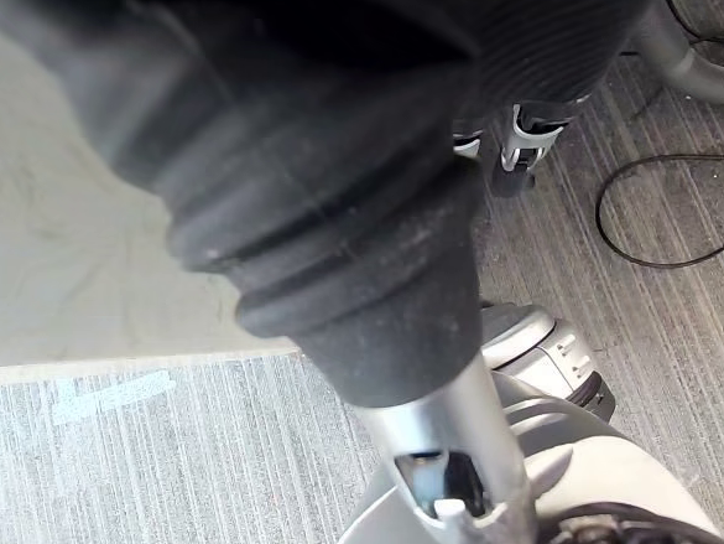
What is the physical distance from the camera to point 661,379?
0.550m

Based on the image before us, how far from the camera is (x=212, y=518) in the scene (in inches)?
27.95

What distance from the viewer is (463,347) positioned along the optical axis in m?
0.064

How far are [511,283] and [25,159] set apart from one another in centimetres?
59.3

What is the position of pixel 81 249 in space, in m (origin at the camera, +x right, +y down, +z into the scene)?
(-0.097, -0.008, 0.127)

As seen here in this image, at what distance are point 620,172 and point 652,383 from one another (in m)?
0.319

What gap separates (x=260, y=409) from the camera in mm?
719

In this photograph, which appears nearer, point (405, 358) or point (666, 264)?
point (405, 358)

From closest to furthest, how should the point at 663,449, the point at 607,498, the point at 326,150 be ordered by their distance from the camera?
the point at 326,150 < the point at 607,498 < the point at 663,449

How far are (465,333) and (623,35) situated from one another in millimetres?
90

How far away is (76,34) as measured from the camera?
45mm

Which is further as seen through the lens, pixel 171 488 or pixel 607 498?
pixel 171 488

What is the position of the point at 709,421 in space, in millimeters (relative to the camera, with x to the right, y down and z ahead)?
(510, 220, 539)

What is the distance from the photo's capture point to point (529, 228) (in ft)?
1.943

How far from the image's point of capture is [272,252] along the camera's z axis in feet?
0.191

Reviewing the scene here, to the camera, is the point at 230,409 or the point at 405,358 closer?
the point at 405,358

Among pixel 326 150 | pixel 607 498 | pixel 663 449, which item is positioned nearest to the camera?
pixel 326 150

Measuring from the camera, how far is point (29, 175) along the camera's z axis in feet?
0.288

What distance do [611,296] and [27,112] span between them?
668 millimetres

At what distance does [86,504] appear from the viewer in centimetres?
75.7

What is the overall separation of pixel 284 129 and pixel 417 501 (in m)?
0.073

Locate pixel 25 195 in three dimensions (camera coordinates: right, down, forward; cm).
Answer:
(-8.4, -1.9, 9.1)

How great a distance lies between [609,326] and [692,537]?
58.6 cm
